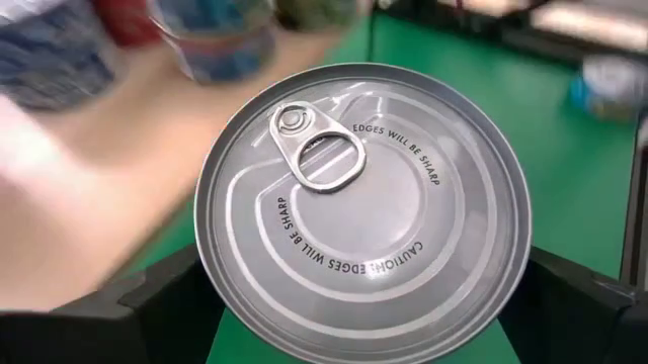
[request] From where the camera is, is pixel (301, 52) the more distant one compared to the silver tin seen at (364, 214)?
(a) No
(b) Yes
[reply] b
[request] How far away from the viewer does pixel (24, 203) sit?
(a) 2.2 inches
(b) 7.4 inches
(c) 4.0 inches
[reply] b
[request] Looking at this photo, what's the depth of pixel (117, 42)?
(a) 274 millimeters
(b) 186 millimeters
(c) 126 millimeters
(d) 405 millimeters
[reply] a
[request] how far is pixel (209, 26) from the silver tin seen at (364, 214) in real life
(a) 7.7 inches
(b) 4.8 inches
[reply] a
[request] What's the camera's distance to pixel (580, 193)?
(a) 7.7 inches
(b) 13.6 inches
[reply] b
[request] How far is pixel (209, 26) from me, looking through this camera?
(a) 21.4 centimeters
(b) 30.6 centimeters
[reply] a
